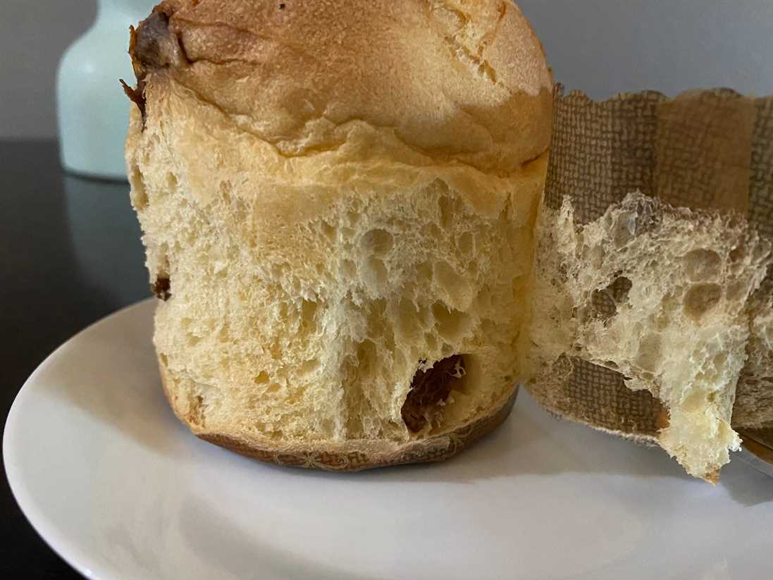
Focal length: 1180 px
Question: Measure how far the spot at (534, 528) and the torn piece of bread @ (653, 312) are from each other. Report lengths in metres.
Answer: approximately 0.049 m

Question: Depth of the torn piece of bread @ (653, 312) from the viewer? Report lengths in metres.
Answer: approximately 0.233 m

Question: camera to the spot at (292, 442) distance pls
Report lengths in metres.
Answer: approximately 0.247 m

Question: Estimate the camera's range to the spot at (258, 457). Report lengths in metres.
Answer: approximately 0.250 m

